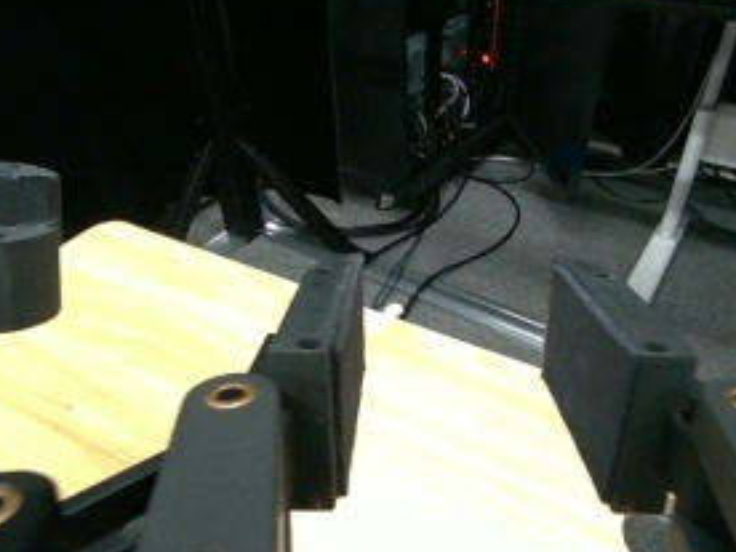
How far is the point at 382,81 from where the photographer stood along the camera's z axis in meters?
1.41

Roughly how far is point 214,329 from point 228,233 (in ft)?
3.96

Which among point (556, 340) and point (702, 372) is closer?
point (556, 340)

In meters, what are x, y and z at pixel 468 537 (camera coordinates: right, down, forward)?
(0.055, 0.142, 0.308)

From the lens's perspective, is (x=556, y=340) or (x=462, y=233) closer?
(x=556, y=340)

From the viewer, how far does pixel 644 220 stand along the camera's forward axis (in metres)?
1.58

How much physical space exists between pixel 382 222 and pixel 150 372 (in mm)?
1271

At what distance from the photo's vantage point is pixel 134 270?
0.52m

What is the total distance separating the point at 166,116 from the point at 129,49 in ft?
0.55

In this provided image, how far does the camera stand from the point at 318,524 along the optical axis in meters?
0.32

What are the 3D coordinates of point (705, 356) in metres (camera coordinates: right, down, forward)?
(0.719, 0.170, 1.179)

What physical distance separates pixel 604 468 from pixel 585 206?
5.610 feet

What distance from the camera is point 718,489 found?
5.8 centimetres

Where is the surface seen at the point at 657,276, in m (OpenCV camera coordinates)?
(0.696, 0.000, 1.344)

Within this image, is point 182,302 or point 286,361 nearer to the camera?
point 286,361

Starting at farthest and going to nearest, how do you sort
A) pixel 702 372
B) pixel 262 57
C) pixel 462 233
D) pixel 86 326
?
1. pixel 462 233
2. pixel 262 57
3. pixel 702 372
4. pixel 86 326

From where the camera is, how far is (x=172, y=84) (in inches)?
55.52

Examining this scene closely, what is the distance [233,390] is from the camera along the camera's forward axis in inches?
2.82

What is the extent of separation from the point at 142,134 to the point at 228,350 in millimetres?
1110

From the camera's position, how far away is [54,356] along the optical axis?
1.467 ft

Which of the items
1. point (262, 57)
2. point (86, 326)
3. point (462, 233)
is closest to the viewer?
point (86, 326)

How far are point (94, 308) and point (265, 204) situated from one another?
1272 millimetres

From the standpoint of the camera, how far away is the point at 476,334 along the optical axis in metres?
1.28
